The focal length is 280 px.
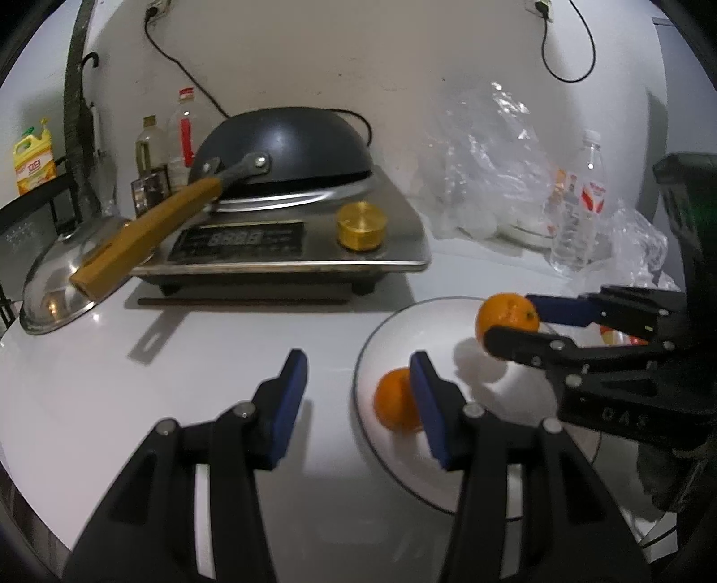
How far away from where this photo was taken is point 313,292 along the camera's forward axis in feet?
0.863

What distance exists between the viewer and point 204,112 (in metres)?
0.414

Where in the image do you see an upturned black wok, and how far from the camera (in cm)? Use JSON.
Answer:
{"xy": [287, 147], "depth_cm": 29.0}

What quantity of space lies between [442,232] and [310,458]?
1.218ft

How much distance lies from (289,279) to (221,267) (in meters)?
0.065

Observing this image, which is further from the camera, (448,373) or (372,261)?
(372,261)

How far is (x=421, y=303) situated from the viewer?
0.211 metres

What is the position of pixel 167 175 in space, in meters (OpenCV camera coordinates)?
(-0.394, -0.238, 0.440)

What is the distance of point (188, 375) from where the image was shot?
0.179 metres

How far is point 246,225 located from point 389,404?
0.629ft

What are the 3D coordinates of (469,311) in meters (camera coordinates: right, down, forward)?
(0.095, 0.018, 0.216)

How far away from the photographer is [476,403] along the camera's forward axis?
0.248ft

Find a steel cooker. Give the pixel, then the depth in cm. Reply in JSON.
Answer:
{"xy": [287, 251], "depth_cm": 20.8}

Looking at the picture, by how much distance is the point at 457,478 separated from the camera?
116 mm

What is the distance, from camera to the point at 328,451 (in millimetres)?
142

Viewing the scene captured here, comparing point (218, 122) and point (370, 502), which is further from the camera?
point (218, 122)

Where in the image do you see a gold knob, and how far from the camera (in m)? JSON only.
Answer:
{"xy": [362, 224], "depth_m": 0.196}

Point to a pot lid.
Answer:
(49, 286)

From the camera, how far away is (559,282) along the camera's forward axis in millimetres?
316

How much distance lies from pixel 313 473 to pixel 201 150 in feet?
1.302

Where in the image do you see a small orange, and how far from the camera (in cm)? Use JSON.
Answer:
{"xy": [395, 401], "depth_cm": 13.1}

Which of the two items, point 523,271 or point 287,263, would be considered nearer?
point 287,263

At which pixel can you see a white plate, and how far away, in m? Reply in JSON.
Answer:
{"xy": [403, 341], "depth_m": 0.196}
